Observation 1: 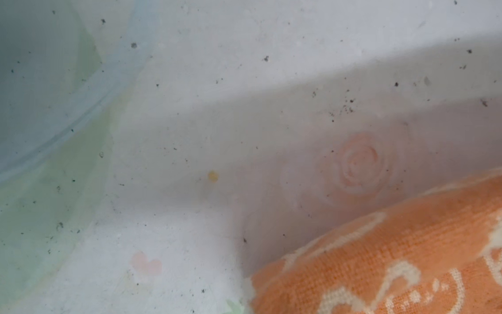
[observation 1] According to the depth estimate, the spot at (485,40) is 7.2 inches from the camera.
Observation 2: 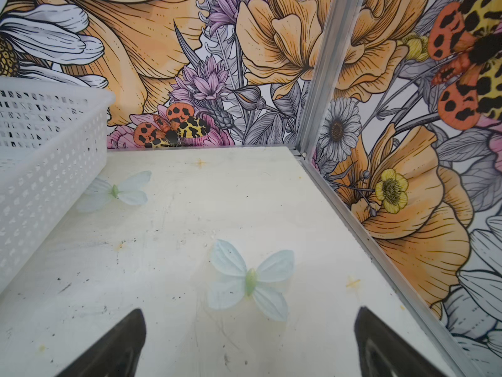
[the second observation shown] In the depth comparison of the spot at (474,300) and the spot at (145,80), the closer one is the spot at (474,300).
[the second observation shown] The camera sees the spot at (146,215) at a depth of 11.4 inches.
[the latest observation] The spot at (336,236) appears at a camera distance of 11.8 inches.
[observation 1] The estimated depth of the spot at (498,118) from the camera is 7.2 inches.
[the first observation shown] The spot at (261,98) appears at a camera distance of 6.8 inches.
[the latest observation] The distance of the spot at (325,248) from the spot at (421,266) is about 5.7 inches.
